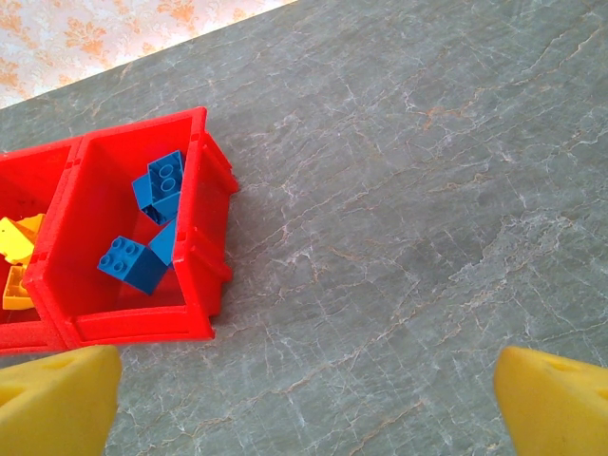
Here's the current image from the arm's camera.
Operator: If a slot were cut just big enough for the red tray near (93,309) to pass through lying flat, could the blue brick near (129,261) also pass through it?
Robot: yes
Operator: To move the red tray near (93,309) toward the middle of the image, do I slide it right or left?
Robot: right
